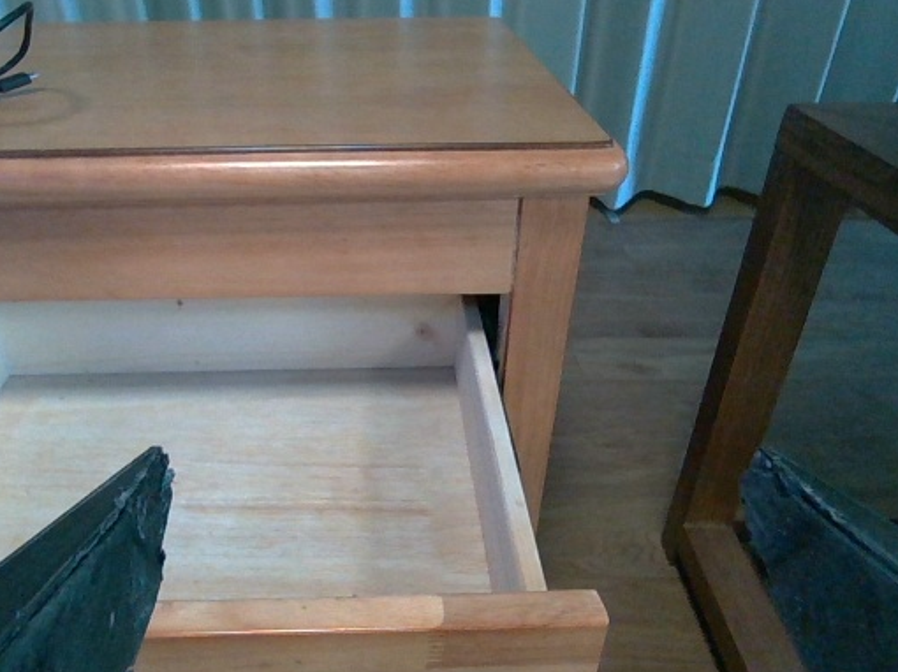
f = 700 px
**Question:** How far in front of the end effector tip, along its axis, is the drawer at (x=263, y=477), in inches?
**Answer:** 9.8 inches

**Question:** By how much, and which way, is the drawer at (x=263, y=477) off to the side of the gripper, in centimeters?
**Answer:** 8.6 centimeters left

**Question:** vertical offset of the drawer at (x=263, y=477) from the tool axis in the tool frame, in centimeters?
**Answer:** 24.1 centimeters down

